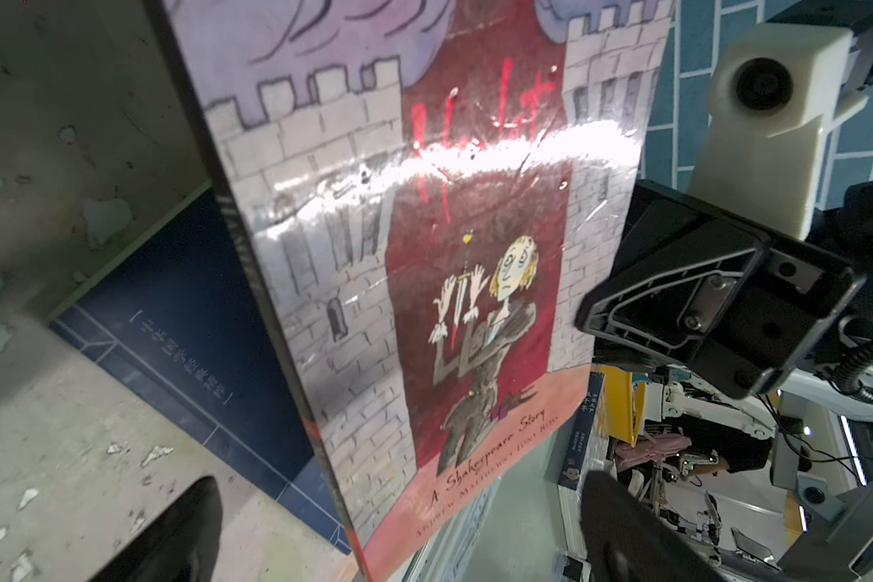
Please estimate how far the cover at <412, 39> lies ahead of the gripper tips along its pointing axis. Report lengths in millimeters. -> around 17 mm
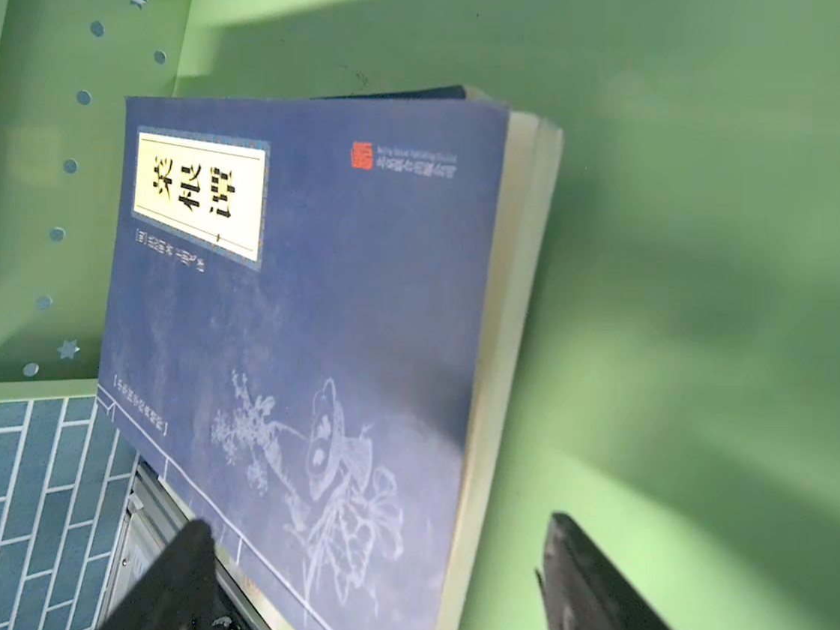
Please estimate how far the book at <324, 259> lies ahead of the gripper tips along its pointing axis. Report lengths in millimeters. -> around 54 mm
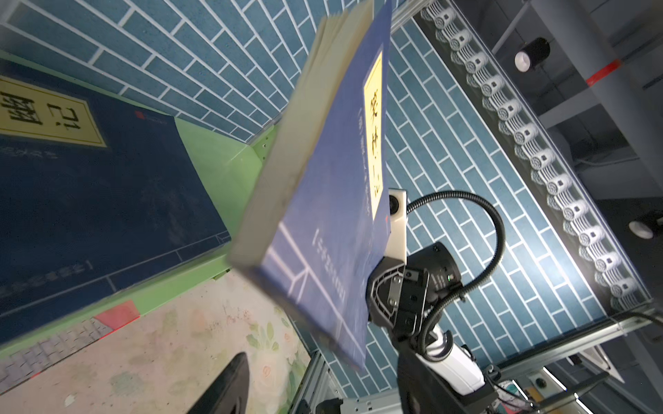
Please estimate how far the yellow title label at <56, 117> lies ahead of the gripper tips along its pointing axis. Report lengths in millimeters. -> around 90 mm
